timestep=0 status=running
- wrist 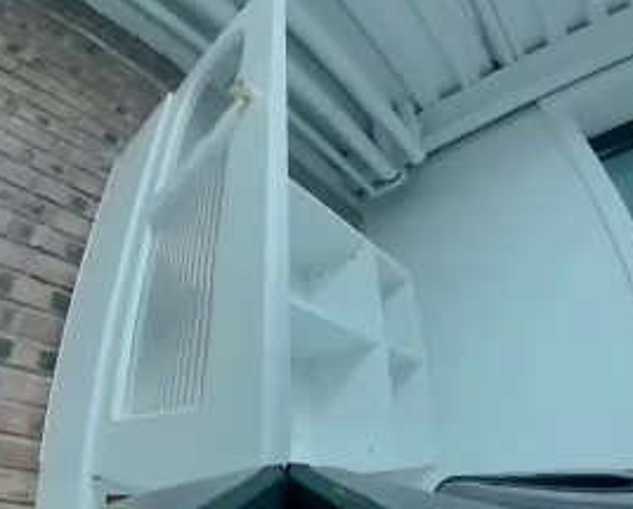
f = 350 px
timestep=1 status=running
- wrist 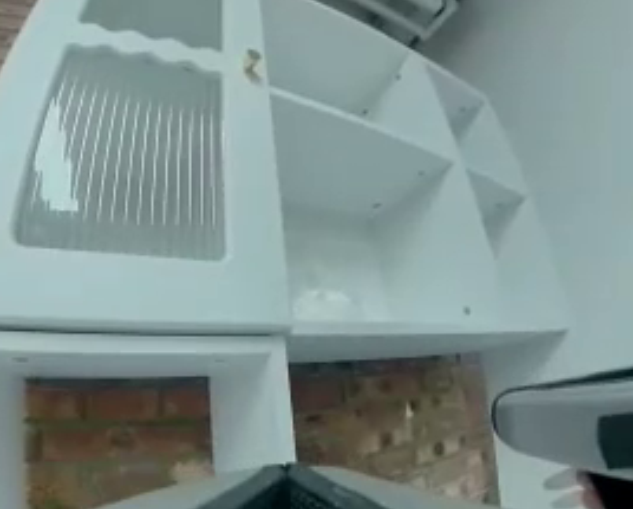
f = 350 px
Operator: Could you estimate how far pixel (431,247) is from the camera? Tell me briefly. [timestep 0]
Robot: 161 cm or so.
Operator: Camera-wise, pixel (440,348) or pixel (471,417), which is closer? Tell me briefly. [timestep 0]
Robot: Pixel (471,417), by the look of it.
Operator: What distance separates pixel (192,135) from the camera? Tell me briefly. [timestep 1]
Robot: Roughly 35 cm from the viewpoint.
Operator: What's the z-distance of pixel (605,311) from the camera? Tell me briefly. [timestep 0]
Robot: Pixel (605,311) sits about 106 cm away.
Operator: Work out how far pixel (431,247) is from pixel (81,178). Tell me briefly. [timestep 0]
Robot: Best guess: 139 cm.
